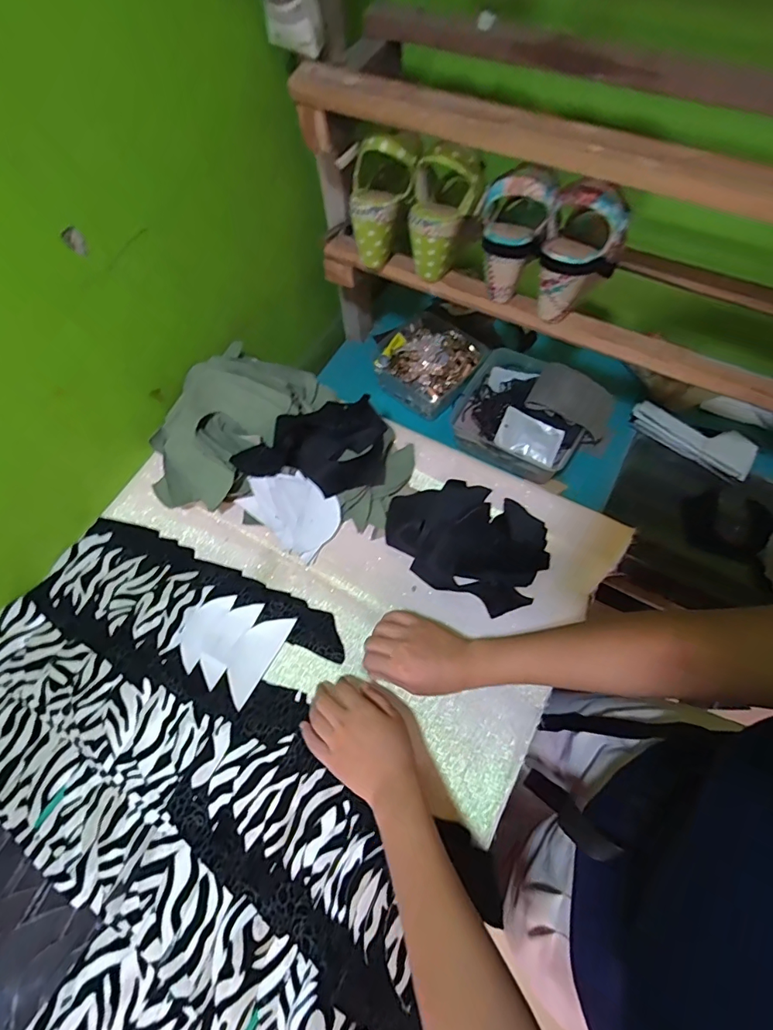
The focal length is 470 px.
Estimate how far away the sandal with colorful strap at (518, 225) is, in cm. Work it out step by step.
Endpoints: (534, 166), (491, 299)
True span ≈ 16.7 cm
Apparent span = √((534 - 491)² + (299 - 166)²) = 140 px
Distance from the camera = focal length × true span / apparent span = 470 × 16.7 / 140 = 56.1 cm
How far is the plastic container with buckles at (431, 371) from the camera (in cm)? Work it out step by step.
Endpoints: (376, 336), (457, 397)
True span ≈ 17.8 cm
Apparent span = √((457 - 376)² + (397 - 336)²) = 101 px
Distance from the camera = focal length × true span / apparent span = 470 × 17.8 / 101 = 82.8 cm
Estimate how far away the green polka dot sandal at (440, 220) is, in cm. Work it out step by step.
Endpoints: (460, 146), (417, 275)
True span ≈ 16.7 cm
Apparent span = √((460 - 417)² + (275 - 146)²) = 136 px
Distance from the camera = focal length × true span / apparent span = 470 × 16.7 / 136 = 57.7 cm
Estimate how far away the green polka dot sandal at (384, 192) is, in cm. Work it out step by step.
Endpoints: (393, 131), (366, 268)
True span ≈ 17.7 cm
Apparent span = √((393 - 366)² + (268 - 131)²) = 140 px
Distance from the camera = focal length × true span / apparent span = 470 × 17.7 / 140 = 59.4 cm
